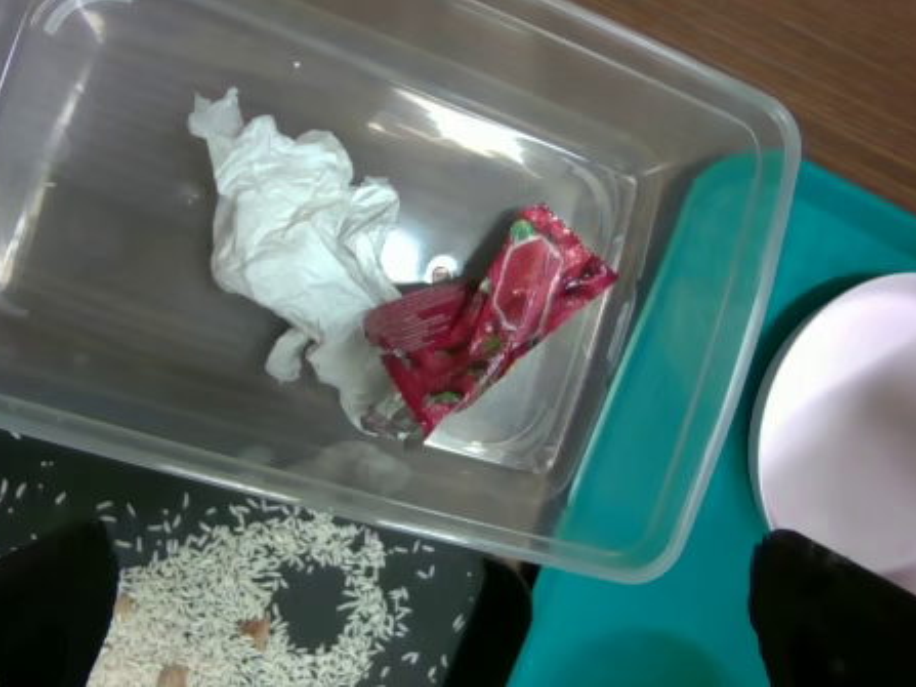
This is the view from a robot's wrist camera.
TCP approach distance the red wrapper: 19 cm.
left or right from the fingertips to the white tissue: Left.
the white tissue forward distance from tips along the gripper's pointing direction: 18 cm.
